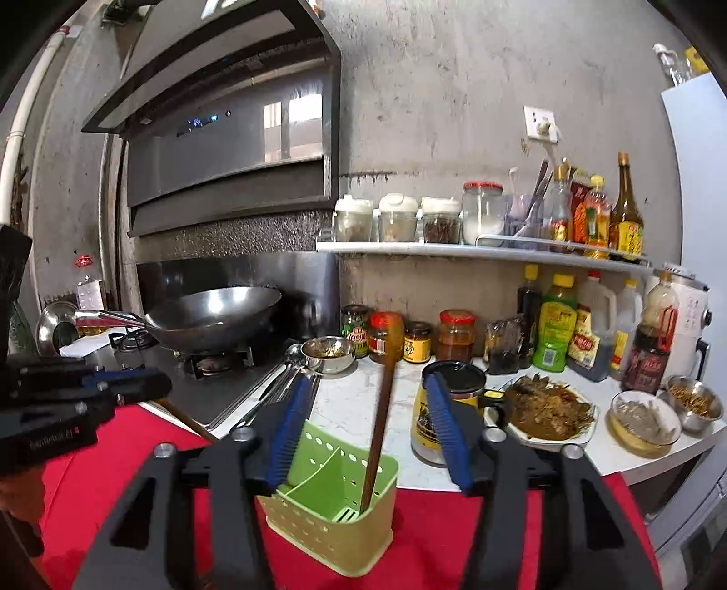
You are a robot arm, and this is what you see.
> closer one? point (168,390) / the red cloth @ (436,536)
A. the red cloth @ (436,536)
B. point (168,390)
B
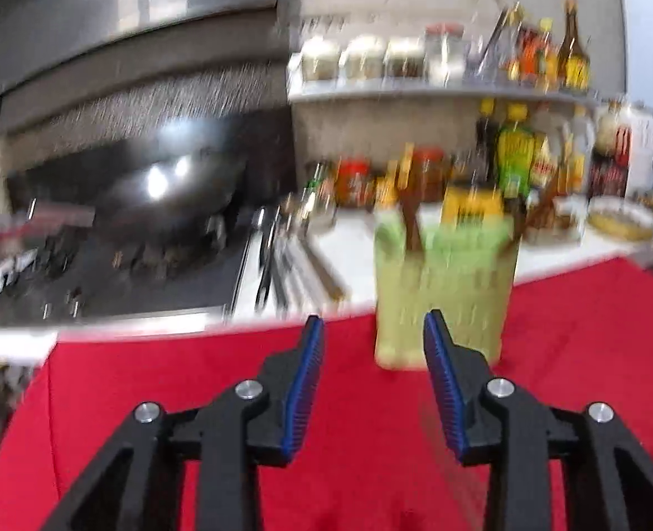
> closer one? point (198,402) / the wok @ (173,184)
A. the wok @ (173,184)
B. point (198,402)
B
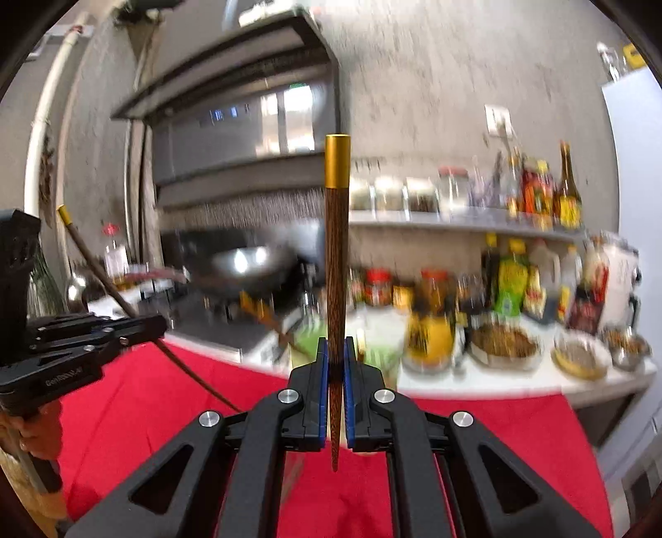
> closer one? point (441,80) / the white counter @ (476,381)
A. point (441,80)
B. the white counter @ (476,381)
B
